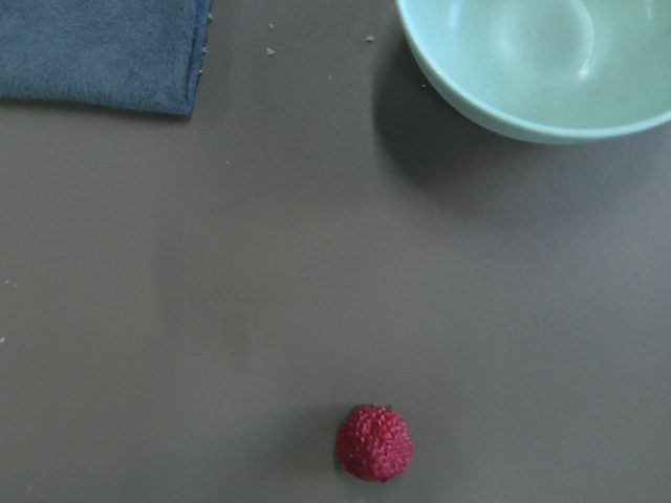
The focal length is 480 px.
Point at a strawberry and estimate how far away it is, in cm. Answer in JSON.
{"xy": [373, 444], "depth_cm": 19.7}
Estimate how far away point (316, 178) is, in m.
0.236
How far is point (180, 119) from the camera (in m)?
0.244
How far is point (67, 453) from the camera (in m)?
0.233
